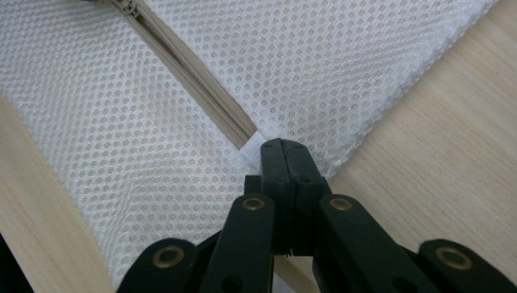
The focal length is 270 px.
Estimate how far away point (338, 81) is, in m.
0.113
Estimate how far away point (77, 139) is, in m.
0.126
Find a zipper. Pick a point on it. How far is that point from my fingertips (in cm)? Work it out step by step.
Where the fingertips would meet: pixel (279, 161), depth ~ 11.2 cm
Zipper: pixel (223, 110), depth ~ 11.8 cm
Forward = object depth - fingertip depth = 11.8 - 11.2 = 0.6 cm
Right of the fingertips ~ -2.4 cm
Down from the fingertips ~ -2.2 cm
Straight-line distance = sqrt(forward**2 + right**2 + down**2) = sqrt(0.6**2 + (-2.4)**2 + (-2.2)**2) = 3.3 cm
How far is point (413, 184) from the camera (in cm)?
10.5
